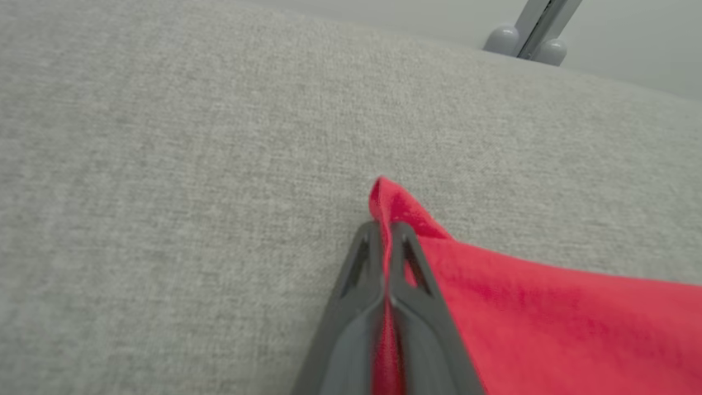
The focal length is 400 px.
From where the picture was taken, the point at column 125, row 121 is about 0.12 meters away.
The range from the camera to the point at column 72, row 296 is 0.09 meters.
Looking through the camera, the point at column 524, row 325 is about 0.10 meters away.
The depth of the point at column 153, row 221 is 0.10 meters.
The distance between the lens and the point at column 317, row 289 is 0.10 meters.
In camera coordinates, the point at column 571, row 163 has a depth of 0.16 meters.
